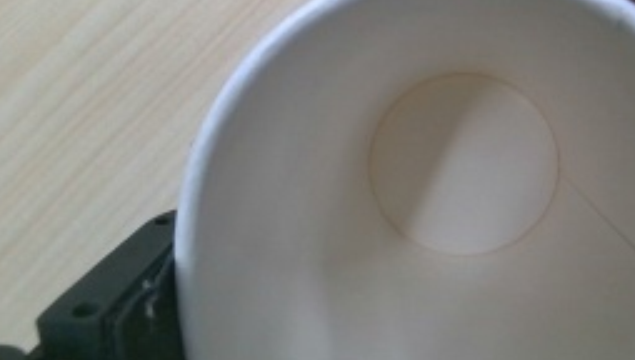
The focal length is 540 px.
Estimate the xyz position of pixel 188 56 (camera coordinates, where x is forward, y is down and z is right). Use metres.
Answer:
(0.246, -0.053, -0.055)

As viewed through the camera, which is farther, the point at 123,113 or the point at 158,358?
the point at 123,113

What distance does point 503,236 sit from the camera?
148 millimetres

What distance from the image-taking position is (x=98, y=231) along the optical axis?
235mm

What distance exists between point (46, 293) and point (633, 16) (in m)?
0.233

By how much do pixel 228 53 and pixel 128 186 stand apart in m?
0.070

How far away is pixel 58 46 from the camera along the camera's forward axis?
0.252 m

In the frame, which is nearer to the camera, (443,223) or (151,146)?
(443,223)

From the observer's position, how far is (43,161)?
0.796ft

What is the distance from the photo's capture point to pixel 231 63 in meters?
0.243

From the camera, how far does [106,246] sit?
0.233 metres

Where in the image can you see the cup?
(471,271)

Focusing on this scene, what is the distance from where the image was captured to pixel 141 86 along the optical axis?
245mm

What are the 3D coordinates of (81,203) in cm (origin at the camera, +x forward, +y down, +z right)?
(23.7, 1.0, -9.6)

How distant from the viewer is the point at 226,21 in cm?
24.7

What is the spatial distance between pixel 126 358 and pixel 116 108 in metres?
0.193

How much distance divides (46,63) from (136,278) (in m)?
0.209
